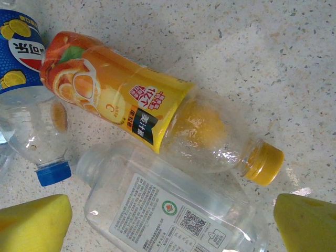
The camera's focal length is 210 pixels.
Q: How far to the side of the end effector does the yellow-capped orange juice bottle located at (157, 120) lie in mm?
A: 9 to the left
Q: Forward distance along the gripper's axis, fingertips to the yellow-capped orange juice bottle located at (157, 120) in mm? Digits only.
A: 61
